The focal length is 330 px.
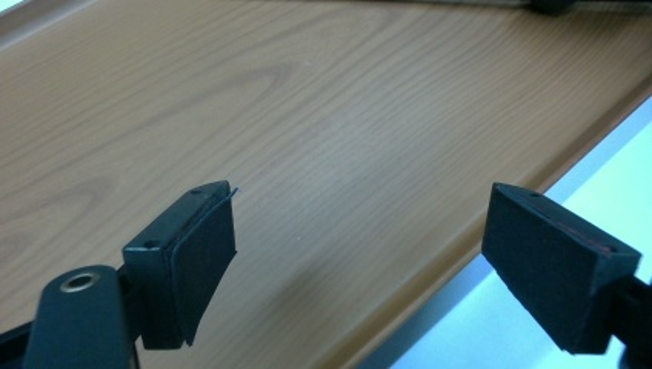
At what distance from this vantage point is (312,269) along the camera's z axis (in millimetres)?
129

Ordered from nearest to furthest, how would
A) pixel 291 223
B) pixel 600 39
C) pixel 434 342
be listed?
pixel 434 342 < pixel 291 223 < pixel 600 39

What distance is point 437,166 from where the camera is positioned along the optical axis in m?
0.142

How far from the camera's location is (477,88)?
0.156 m

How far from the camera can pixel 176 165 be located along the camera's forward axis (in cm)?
15.3

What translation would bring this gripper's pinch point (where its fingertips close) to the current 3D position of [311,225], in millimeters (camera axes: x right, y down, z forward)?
(-16, 9, 23)

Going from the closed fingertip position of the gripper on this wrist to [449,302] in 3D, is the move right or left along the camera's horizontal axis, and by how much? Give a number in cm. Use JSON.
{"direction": "right", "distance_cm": 3.5}

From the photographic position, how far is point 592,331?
0.066m

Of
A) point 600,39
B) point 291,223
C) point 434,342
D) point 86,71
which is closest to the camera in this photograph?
point 434,342

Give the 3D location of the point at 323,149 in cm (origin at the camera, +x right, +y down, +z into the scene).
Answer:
(-0.1, -1.6, 15.0)

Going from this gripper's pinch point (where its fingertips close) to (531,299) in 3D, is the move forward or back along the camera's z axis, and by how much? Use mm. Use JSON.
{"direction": "back", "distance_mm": 35}

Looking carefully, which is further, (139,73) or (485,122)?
(139,73)

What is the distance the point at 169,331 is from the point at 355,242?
77mm

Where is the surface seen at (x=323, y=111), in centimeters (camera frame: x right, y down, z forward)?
(-0.1, -3.5, 15.9)

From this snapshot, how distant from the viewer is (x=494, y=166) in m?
0.140

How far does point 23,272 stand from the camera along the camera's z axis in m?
0.138

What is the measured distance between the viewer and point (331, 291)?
12.5 cm

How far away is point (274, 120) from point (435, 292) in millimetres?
102

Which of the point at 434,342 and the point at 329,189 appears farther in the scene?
the point at 329,189

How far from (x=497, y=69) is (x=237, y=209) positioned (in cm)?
13.8

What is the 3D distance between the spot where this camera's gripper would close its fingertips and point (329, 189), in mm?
30

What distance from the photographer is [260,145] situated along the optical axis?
0.154 meters

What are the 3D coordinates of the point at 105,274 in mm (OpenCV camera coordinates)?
(-42, 17, 63)

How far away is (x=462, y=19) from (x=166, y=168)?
0.167m

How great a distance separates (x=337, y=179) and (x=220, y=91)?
0.257 ft

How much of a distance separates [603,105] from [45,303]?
0.201 metres

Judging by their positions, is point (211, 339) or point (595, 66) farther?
point (595, 66)
